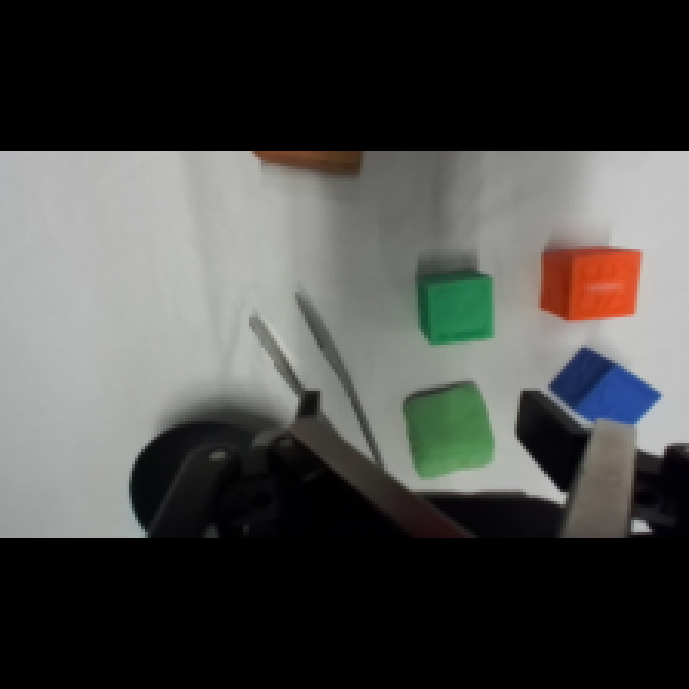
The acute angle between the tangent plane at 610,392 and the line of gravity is 85 deg.
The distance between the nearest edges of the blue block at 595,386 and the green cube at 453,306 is 10 cm.
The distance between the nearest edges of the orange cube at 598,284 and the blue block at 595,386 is 4 cm.
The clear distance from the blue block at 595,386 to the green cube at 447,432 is 7 cm.
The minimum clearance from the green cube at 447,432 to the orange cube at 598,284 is 10 cm.
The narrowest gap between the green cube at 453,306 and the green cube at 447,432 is 6 cm.
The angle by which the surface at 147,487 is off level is 36 deg.
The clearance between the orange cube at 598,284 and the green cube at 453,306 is 6 cm.
